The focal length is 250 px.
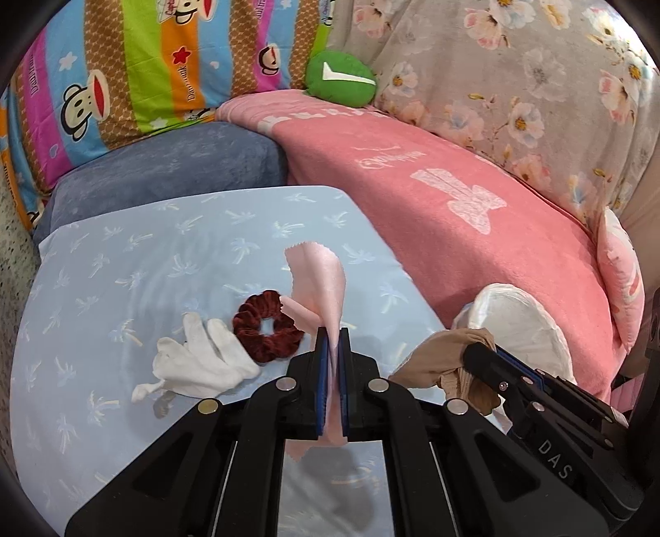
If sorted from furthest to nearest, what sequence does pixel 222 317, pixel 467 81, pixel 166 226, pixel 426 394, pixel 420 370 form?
pixel 467 81 → pixel 166 226 → pixel 222 317 → pixel 426 394 → pixel 420 370

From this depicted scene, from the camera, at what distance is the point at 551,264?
1.394 ft

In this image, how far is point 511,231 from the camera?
0.469 metres

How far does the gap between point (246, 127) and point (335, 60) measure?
2.003 ft

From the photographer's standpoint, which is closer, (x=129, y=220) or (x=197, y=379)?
(x=197, y=379)

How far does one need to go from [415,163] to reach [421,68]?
0.633 m

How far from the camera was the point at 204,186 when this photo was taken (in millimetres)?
560

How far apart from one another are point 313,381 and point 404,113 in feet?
4.074

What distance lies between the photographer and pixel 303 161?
63.2 centimetres

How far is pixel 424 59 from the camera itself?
0.746 metres

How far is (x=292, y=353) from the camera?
249 mm

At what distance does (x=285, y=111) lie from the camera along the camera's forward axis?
740 millimetres

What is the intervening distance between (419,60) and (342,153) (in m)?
0.739

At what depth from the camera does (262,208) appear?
416mm

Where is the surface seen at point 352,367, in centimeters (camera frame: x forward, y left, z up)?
(8.7, -0.6, -3.5)

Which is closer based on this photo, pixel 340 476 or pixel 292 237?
pixel 340 476

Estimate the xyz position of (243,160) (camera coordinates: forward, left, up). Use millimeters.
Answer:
(626, 257, 305)

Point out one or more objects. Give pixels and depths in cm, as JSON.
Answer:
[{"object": "green cushion", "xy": [340, 77], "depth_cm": 92.8}, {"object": "white glove", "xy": [202, 359], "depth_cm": 20.5}, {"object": "pink blanket", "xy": [474, 231], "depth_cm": 42.5}, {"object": "dark red scrunchie", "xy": [266, 326], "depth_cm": 27.1}, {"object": "light blue sheet", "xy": [124, 256], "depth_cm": 28.9}, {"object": "pink cloth", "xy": [322, 285], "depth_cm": 12.5}]
